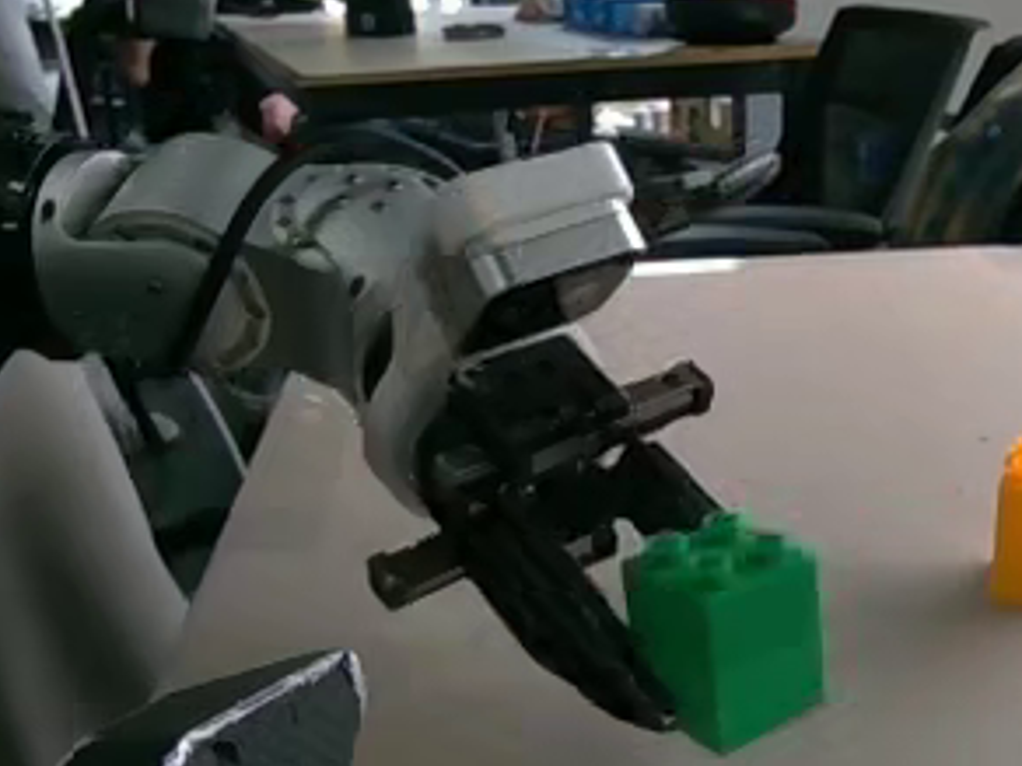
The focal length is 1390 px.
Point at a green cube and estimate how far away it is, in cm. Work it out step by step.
Pixel: (726, 606)
Edges: (694, 535), (786, 720)
Apparent size = √((786 - 694)² + (720 - 535)²) = 207 px
True size ≈ 5.0 cm
Distance = focal length · true size / apparent size = 1390 · 5.0 / 207 = 33.6 cm
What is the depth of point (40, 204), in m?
0.38
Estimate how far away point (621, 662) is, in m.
0.32
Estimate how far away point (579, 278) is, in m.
0.34
